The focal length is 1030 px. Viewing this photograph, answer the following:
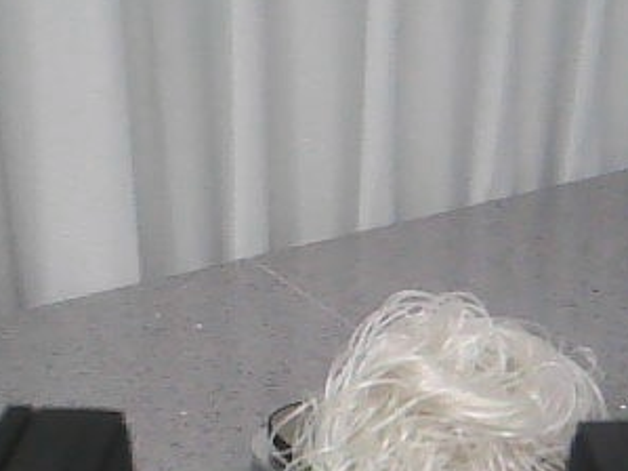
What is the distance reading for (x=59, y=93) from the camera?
2.506 ft

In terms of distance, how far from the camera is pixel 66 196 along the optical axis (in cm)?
79.2

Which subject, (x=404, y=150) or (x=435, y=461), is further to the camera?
(x=404, y=150)

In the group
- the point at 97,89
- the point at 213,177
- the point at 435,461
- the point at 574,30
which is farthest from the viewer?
the point at 574,30

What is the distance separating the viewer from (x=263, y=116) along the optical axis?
33.82 inches

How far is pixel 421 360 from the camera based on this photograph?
0.481 meters

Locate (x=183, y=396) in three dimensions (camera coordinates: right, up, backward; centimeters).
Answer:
(-8.3, -10.3, -66.3)

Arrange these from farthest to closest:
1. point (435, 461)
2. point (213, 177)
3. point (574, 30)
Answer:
point (574, 30), point (213, 177), point (435, 461)

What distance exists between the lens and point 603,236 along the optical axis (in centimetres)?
93.2

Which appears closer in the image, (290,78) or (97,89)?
(97,89)

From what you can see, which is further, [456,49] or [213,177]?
[456,49]

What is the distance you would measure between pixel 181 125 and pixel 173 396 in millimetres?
265

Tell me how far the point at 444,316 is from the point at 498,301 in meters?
0.300

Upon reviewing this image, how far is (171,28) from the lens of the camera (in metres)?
0.815

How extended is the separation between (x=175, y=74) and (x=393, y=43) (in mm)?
199

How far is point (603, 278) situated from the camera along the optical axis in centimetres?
84.3

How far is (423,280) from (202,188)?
20.1 centimetres

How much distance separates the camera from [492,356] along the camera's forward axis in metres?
0.495

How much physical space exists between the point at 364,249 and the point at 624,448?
2.636 feet

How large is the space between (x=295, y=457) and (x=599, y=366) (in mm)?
264

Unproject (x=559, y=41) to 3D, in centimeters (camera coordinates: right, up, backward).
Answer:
(25.0, 19.7, -103.9)

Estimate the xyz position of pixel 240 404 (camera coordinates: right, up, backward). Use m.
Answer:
(-0.046, -0.107, -0.653)

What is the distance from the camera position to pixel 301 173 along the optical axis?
3.003 feet
